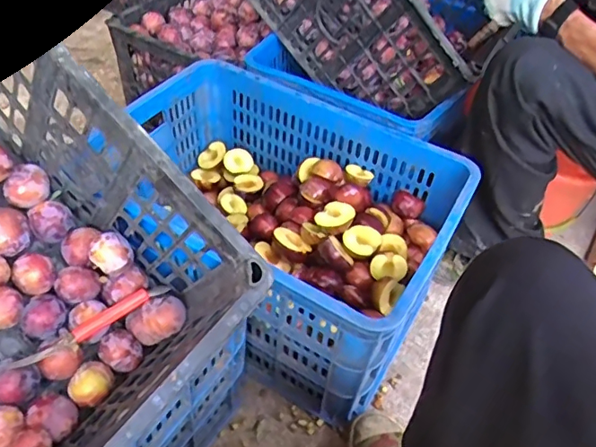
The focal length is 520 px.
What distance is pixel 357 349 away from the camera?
0.652 m

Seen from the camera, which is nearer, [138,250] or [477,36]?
[138,250]

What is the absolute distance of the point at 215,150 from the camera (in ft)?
3.313

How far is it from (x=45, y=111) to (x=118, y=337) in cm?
27.0

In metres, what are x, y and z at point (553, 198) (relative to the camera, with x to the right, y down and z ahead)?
(0.482, -0.047, 0.988)

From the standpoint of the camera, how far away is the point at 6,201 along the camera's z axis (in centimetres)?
63.7

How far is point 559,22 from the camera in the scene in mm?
664

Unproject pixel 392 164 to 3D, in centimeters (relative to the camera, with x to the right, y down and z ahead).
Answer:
(15.6, -9.7, 86.1)

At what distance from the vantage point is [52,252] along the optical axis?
66.9cm

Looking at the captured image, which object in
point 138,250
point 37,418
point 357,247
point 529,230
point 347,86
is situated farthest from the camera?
point 347,86

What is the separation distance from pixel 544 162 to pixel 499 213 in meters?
0.128

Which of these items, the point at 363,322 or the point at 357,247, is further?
the point at 357,247

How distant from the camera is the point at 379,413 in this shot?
808mm

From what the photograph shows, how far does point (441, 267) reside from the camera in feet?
3.333

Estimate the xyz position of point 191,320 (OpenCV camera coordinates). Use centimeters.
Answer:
(-12.6, 11.5, 62.1)

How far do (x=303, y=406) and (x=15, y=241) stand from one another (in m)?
0.486

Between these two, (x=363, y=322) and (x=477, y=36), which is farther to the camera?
(x=477, y=36)

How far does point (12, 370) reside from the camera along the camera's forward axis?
57.5 centimetres

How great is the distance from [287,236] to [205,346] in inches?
13.22

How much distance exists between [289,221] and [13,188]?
0.390 m

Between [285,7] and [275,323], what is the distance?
0.584 m

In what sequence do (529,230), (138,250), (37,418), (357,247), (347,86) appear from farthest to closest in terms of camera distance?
(347,86), (529,230), (357,247), (138,250), (37,418)

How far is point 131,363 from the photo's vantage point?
63.1 cm
